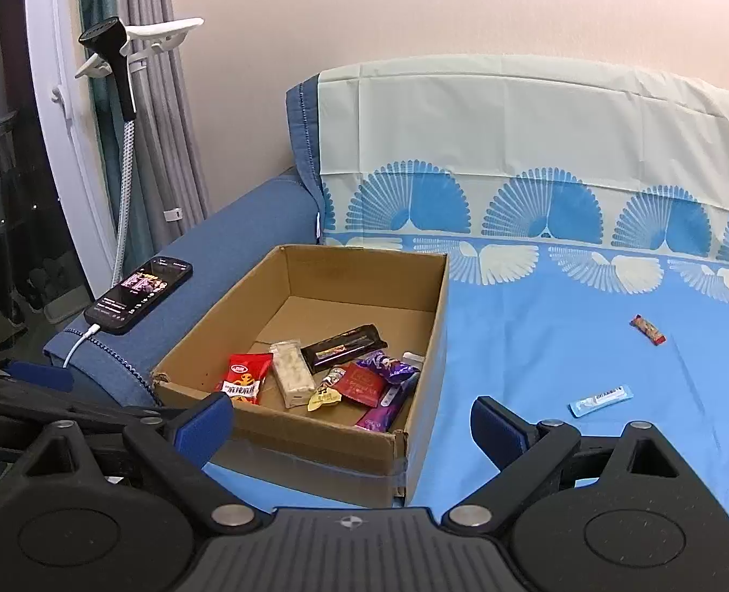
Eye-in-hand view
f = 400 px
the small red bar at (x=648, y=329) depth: 22.2 inches
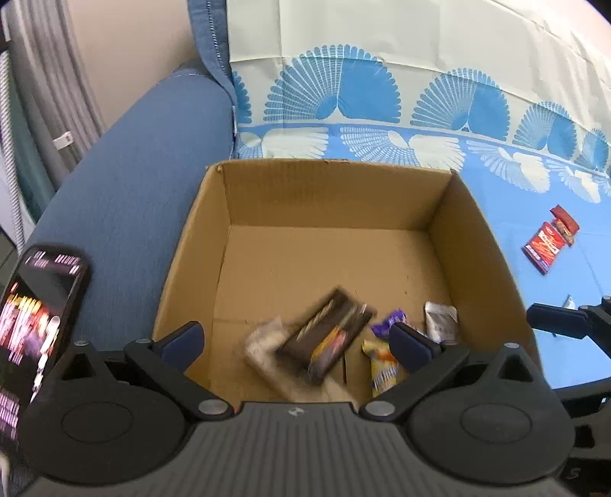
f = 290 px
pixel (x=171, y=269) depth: 8.0 inches
